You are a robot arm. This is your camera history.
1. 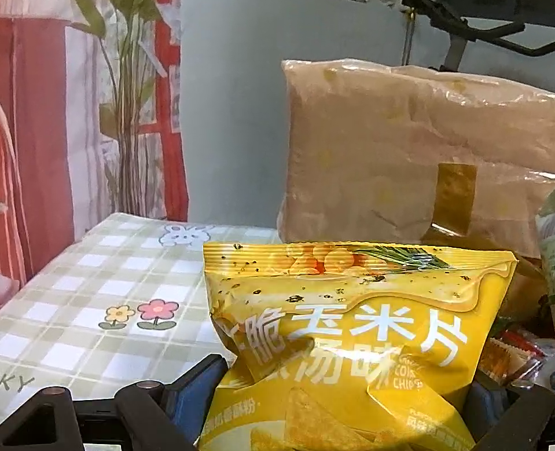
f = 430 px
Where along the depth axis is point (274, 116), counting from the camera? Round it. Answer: 55 inches.
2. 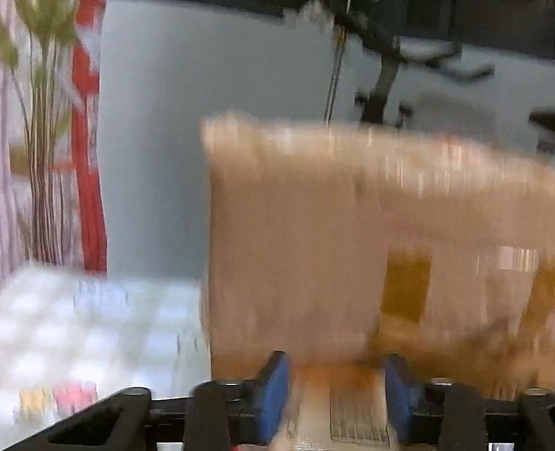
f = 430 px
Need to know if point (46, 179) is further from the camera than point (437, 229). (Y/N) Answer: Y.
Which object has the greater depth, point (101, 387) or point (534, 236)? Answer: Point (101, 387).
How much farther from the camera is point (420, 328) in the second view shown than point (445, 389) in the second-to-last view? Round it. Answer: 6 inches.
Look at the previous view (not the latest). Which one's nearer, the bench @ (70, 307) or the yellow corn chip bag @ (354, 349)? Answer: The yellow corn chip bag.
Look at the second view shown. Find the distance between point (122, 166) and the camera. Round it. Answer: 45 inches.
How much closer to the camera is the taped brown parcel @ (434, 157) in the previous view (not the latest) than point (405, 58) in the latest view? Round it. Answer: 34 inches.
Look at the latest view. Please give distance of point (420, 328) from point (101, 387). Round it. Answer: 11 inches.
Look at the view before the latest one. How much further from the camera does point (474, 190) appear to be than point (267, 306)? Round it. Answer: 6 inches.
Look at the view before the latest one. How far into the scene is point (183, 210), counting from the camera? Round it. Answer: 37 inches.
